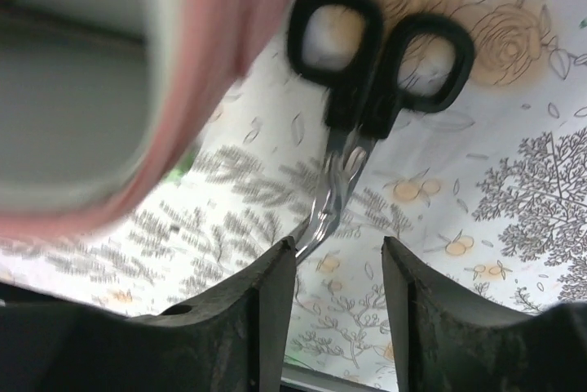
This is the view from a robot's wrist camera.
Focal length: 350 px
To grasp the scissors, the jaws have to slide right.
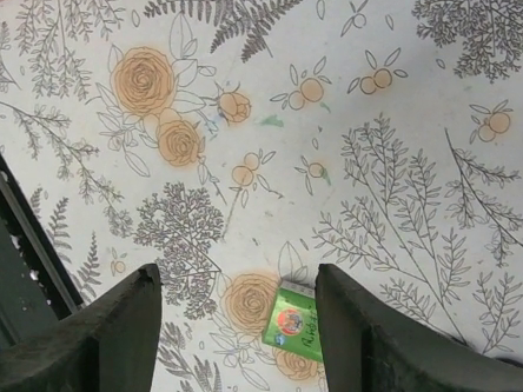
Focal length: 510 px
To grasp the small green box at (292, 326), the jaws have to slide right.
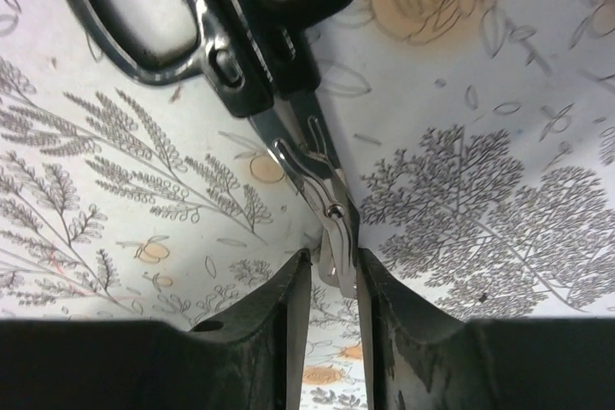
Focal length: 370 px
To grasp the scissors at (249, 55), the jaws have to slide left.
